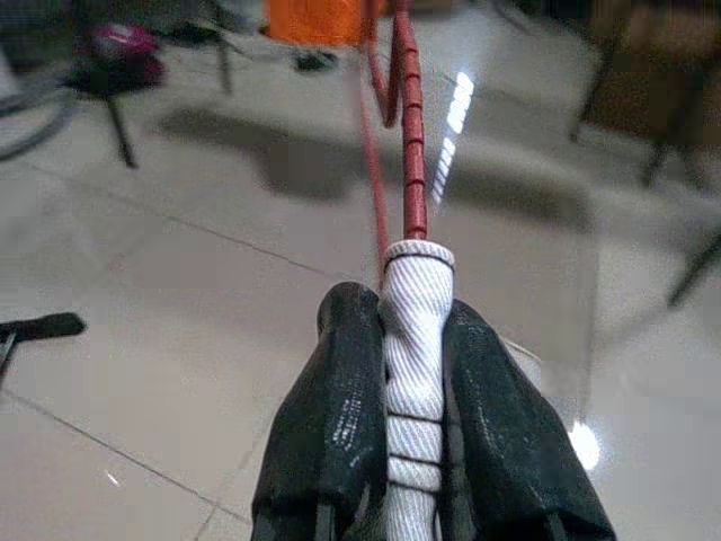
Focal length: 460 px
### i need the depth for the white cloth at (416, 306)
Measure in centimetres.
7.8 cm.

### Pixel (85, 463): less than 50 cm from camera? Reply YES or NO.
NO.

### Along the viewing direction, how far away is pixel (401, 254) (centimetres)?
8.6 cm.

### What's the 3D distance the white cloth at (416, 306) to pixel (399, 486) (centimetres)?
2.8 cm.

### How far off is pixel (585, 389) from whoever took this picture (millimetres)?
960 mm.

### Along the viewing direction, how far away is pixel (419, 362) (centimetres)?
7.3 cm.

